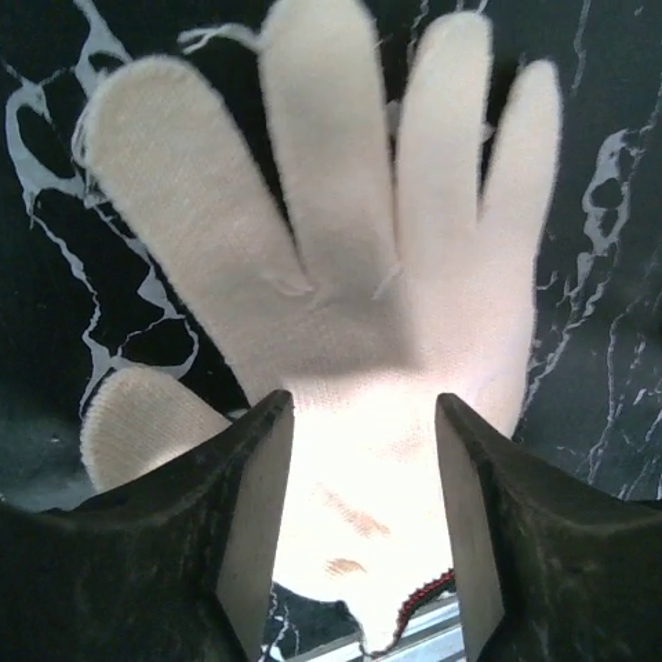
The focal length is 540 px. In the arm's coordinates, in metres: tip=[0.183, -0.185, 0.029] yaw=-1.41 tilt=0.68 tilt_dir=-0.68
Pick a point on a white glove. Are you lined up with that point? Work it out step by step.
White glove: at (396, 304)
Going straight down, the gripper lands at: (348, 389)
Offset right in the image ≈ 0.015 m
Offset up in the image ≈ 0.023 m
Image right, in the arm's axes = (cos(yaw), sin(yaw)) = (cos(-1.41), sin(-1.41)) = (0.160, -0.987)
Image up, in the arm's axes = (-sin(yaw), cos(yaw)) = (0.987, 0.160)
Move = offset right × image right + offset up × image up = 0.015 × (0.160, -0.987) + 0.023 × (0.987, 0.160) = (0.025, -0.011) m
Target = tip + move = (0.183, -0.185) + (0.025, -0.011) = (0.208, -0.196) m
Distance to move = √(0.025² + (-0.011)²) = 0.027 m
Lined up (within 0.02 m)? 0.027 ≥ 0.02, so no
